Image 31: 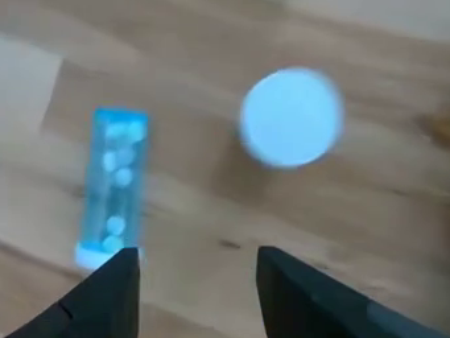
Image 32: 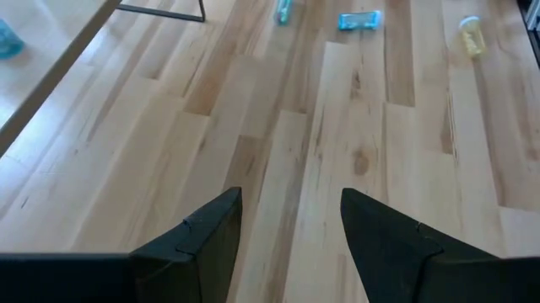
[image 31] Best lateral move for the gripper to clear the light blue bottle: right.
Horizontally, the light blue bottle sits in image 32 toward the right.
